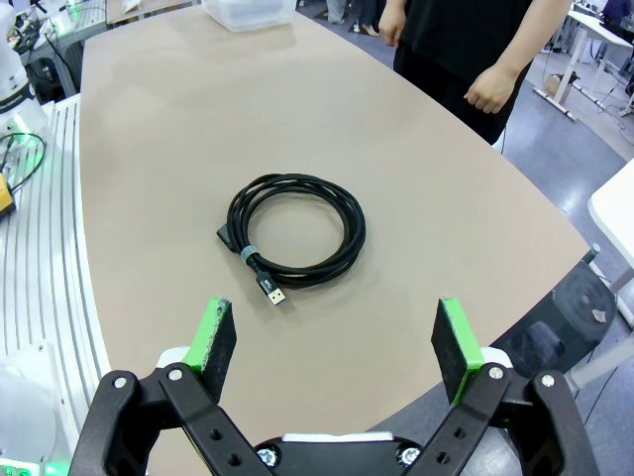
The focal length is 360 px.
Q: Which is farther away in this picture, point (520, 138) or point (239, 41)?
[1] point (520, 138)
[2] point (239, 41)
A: [1]
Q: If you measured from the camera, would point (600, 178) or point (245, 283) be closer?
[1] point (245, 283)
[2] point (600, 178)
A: [1]
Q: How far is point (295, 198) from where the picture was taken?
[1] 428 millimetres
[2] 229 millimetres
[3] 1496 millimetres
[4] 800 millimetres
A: [1]
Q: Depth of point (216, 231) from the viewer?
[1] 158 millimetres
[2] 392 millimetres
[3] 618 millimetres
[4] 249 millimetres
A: [2]
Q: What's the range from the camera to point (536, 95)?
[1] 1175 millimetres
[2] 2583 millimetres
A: [2]
